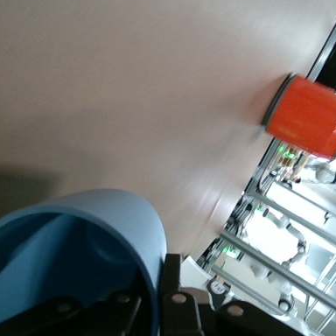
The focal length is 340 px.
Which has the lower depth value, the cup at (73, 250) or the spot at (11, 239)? spot at (11, 239)
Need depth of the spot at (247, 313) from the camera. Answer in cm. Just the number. 10.9
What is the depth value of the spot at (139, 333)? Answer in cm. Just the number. 12.1
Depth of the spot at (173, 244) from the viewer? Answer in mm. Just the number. 708
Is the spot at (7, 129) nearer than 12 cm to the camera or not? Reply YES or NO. NO
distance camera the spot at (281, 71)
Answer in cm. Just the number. 75.5
